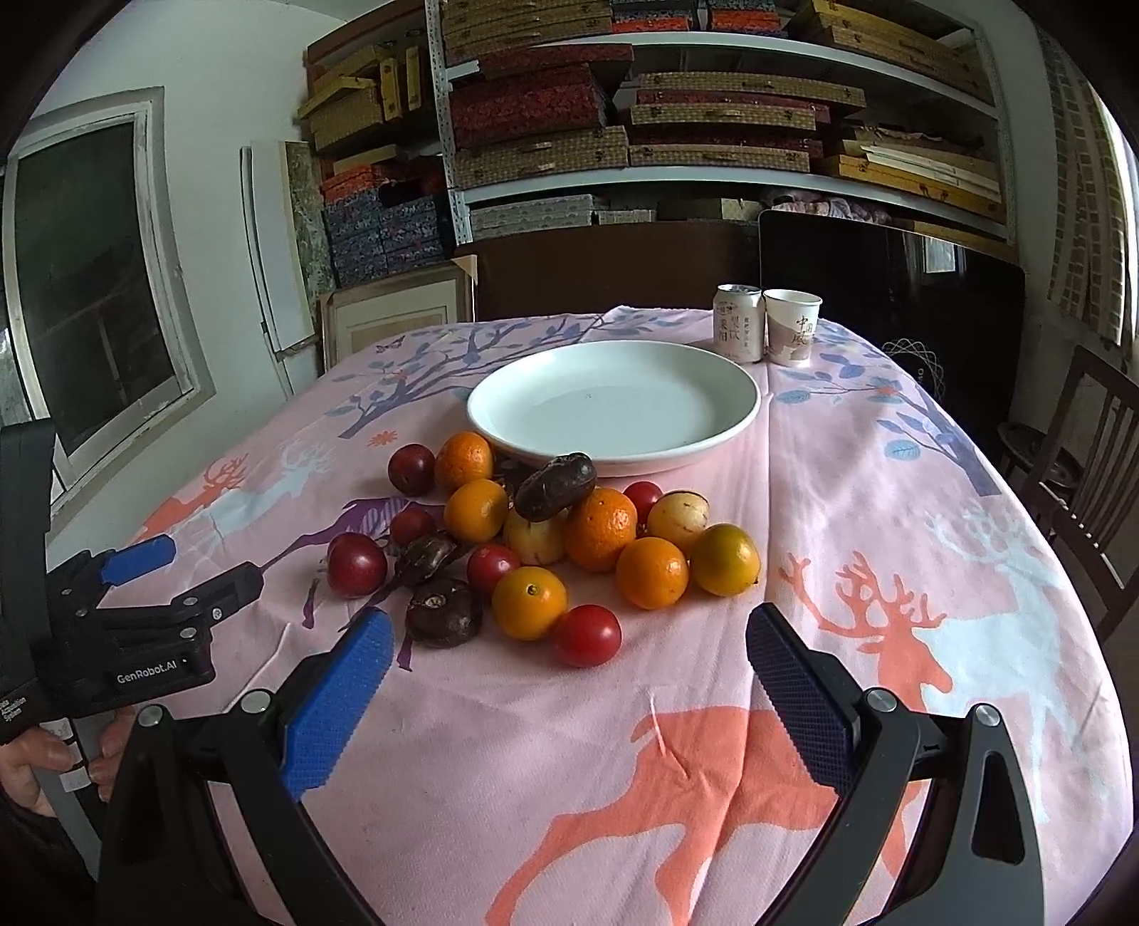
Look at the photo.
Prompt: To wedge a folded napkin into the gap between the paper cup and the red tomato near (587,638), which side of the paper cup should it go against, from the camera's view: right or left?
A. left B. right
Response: A

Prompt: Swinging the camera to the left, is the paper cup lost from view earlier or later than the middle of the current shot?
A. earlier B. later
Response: A

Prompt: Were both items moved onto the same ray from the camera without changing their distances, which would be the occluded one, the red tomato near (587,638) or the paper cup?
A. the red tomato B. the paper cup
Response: B

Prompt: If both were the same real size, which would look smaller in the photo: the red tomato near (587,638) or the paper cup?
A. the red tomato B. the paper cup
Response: B

